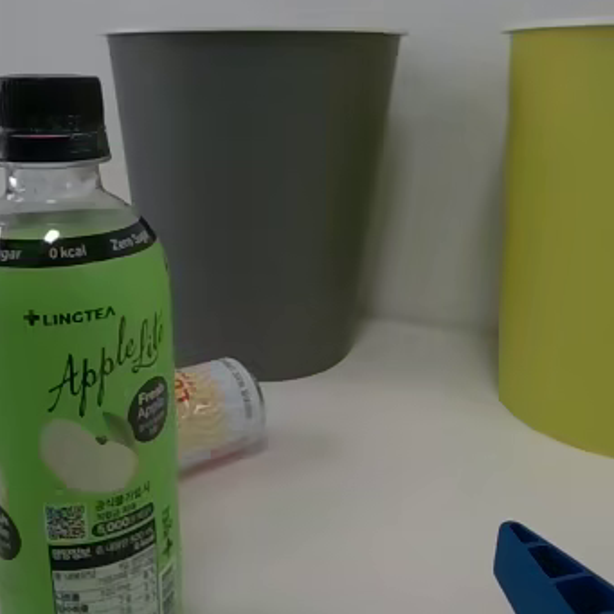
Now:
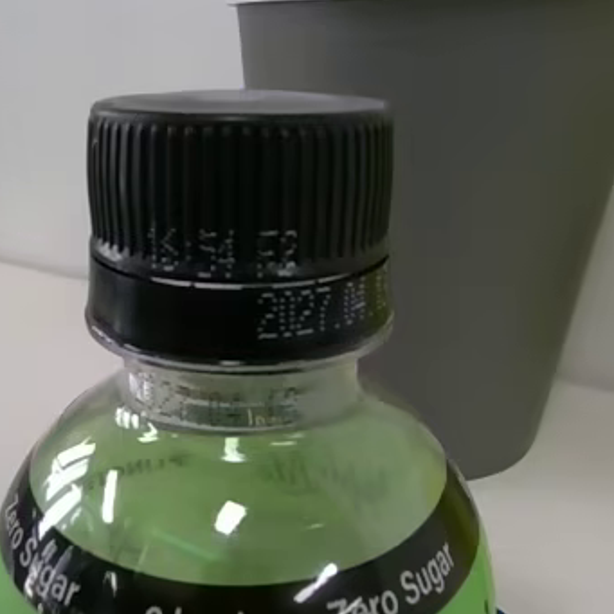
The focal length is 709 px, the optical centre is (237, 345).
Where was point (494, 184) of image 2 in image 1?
[284, 157]
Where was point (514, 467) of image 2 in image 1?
[328, 370]
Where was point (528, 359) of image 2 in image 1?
[327, 286]
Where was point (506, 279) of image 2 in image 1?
[302, 225]
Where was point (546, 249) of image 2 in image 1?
[328, 204]
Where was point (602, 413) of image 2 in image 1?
[402, 339]
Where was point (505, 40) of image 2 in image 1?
[277, 60]
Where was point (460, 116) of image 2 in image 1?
[255, 110]
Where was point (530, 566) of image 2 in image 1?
[323, 423]
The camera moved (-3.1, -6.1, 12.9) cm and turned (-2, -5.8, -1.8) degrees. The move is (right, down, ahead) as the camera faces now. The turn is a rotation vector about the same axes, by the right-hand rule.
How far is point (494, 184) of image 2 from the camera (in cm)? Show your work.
In image 1: (284, 157)
Lens distortion: small
Without the rotation = (284, 157) rotated by (2, 5.8, 1.8) degrees = (364, 130)
Disparity in x = 364 - 494 = -130 px
Pixels from centre = 364 - 237 = 127 px
Depth = (focal length * move right - pixels from centre * move ahead) / disparity = (709 * (-3.1) - 127 * 12.9) / (-130) = (-2197.9 - 1638.3) / (-130) = -3836.2 / (-130) = 29.5 cm
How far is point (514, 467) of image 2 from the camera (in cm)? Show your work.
In image 1: (328, 370)
Lens distortion: small
Without the rotation = (328, 370) rotated by (2, 5.8, 1.8) degrees = (402, 349)
Disparity in y = 349 - 467 = -118 px
Pixels from centre = 349 - 345 = 4 px
Depth = (focal length * move down - pixels from centre * move ahead) / disparity = (709 * (-6.1) - 4 * 12.9) / (-118) = (-4324.9 - 51.6) / (-118) = -4376.5 / (-118) = 37.1 cm
